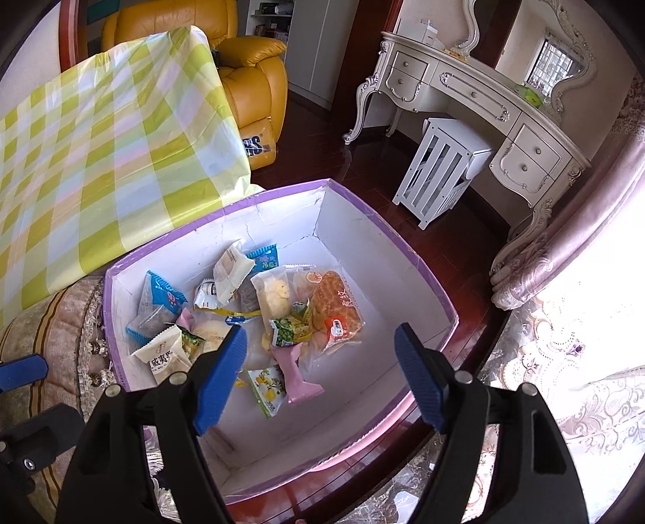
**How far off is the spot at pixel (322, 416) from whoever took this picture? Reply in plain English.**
Looks like 259 mm.

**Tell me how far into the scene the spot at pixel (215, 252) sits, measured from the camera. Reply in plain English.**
It's 296 mm away.

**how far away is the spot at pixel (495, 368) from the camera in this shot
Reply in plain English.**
Approximately 711 mm.

